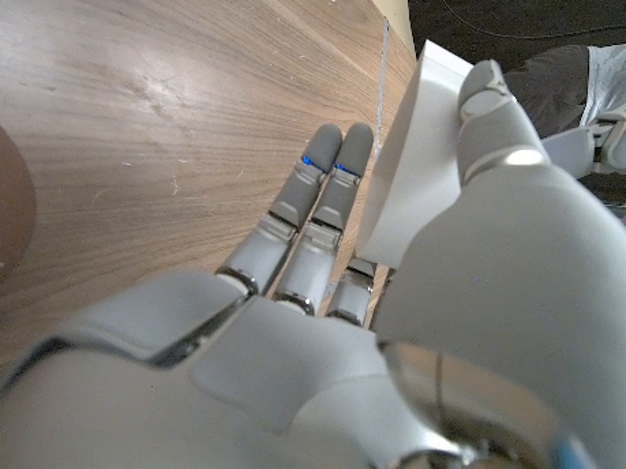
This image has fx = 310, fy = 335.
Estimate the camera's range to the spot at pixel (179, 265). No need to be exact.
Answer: about 30 centimetres
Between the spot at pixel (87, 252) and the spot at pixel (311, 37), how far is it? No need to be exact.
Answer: about 33 centimetres
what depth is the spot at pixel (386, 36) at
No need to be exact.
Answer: about 59 centimetres
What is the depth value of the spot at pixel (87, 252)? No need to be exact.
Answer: about 24 centimetres
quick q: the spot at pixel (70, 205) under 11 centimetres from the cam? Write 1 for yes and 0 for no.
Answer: 0
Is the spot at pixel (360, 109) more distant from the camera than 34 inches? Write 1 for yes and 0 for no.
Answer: 0
